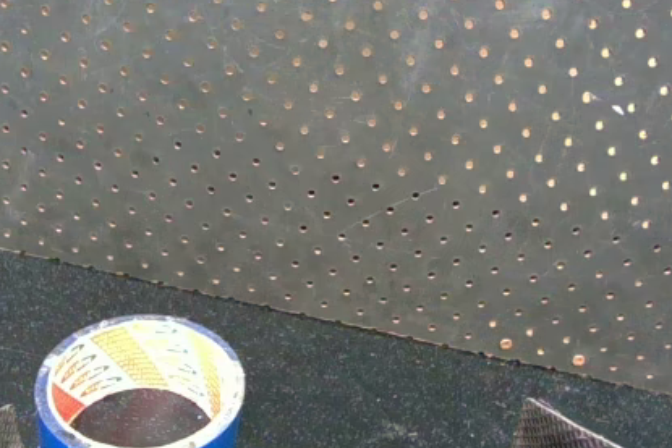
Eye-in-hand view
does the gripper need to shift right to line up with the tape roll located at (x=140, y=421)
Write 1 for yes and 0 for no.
0
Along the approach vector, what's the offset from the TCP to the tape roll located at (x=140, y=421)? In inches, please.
Approximately 5 in.
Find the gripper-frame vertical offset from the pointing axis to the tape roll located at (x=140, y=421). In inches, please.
Down 5 in.
